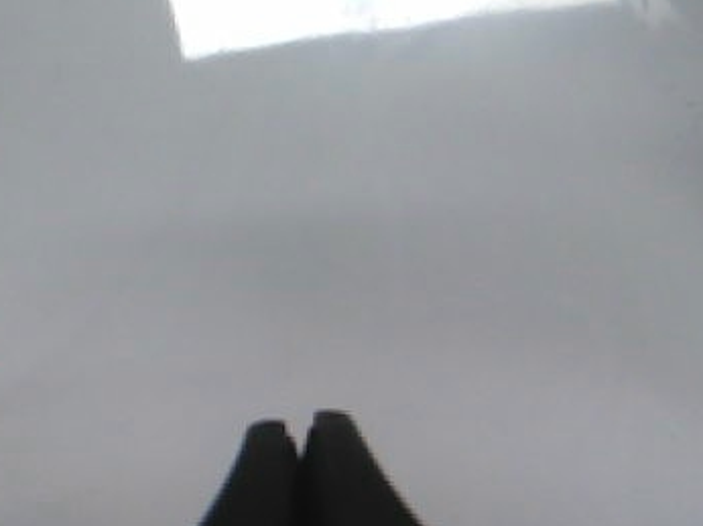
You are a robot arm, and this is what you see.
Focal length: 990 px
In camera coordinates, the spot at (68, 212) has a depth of 9.1 inches.
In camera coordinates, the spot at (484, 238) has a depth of 8.8 inches.
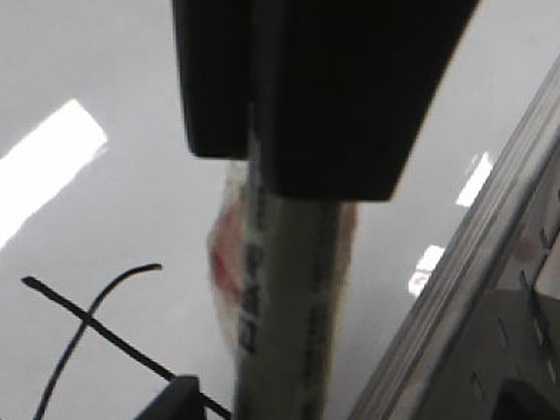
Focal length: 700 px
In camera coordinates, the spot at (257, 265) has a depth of 4.0 inches.
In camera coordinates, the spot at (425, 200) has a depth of 11.0 inches.
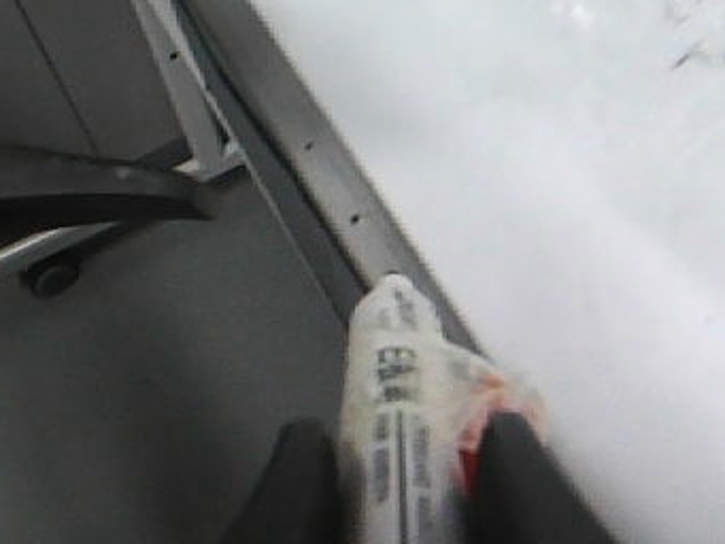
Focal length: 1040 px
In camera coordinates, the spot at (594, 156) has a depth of 10.4 inches.
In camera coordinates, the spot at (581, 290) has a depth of 10.5 inches.
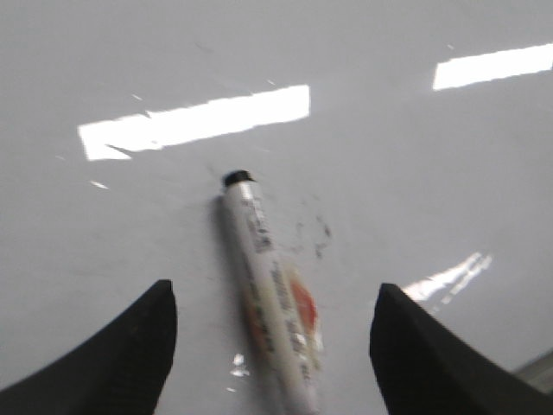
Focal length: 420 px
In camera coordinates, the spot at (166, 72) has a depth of 8.4 inches.
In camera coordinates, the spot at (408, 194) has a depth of 9.2 inches.
